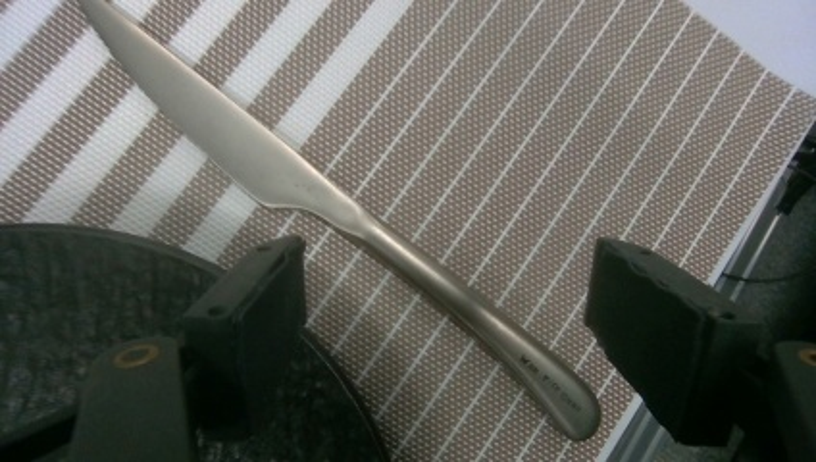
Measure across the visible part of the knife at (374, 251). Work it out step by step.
Physical span: about 22.2 cm
Edge pixels: (97, 32), (595, 426)
Span in pixels = sqrt((595 - 97)^2 + (426 - 32)^2) = 635 px
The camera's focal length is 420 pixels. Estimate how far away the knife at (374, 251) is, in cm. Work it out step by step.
Distance = focal length * physical span / span in pixels = 420 * 22.2 / 635 = 14.7 cm
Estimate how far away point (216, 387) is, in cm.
6.6
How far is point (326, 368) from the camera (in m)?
0.12
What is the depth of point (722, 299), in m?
0.07
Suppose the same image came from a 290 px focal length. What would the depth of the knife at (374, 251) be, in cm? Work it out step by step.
Distance = focal length * physical span / span in pixels = 290 * 22.2 / 635 = 10.1 cm
